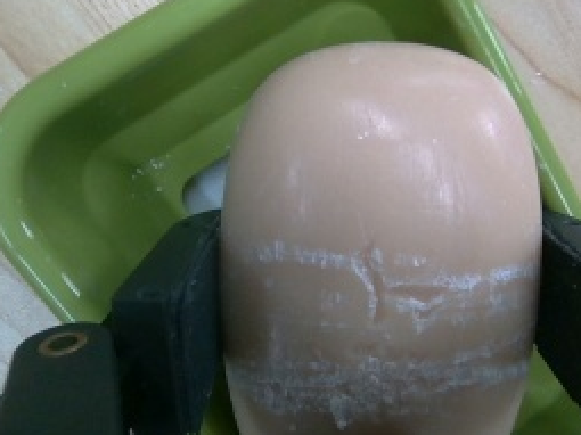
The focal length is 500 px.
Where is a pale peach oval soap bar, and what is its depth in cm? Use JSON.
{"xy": [379, 224], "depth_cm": 7.3}
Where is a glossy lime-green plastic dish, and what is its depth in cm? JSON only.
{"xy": [119, 124], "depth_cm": 9.7}
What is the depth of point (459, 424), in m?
0.08
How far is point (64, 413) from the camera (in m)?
0.06
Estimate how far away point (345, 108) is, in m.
0.07
